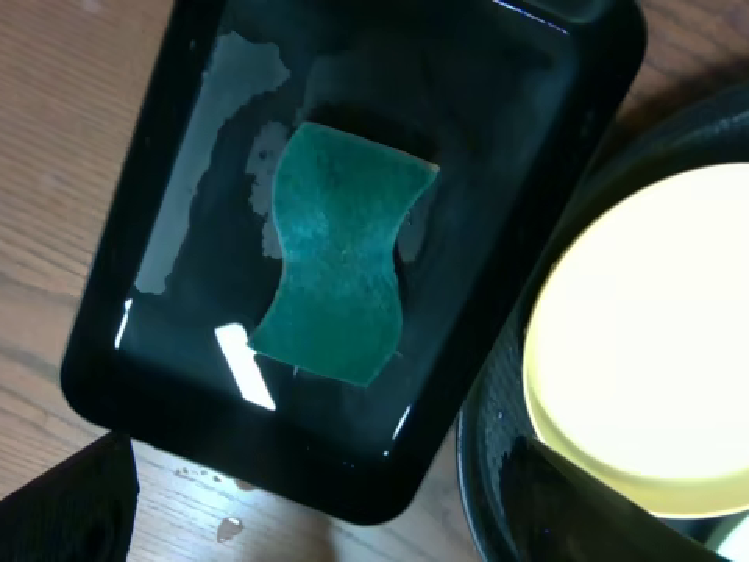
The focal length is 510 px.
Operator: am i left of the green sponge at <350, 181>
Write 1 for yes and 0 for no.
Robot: 1
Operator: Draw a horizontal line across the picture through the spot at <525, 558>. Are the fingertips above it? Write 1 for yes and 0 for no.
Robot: 1
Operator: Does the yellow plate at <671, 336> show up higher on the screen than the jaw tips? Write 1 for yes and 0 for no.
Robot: 1
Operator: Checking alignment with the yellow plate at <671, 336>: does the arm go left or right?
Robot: right
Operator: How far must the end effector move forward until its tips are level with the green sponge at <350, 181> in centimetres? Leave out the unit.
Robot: 15.5
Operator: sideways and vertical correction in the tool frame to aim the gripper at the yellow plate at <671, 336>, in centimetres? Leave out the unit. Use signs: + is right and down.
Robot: [18.8, 7.2]
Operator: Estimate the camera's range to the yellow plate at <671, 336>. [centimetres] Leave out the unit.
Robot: 26.8
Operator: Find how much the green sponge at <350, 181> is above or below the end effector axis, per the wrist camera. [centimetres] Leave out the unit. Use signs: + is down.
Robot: -1.2
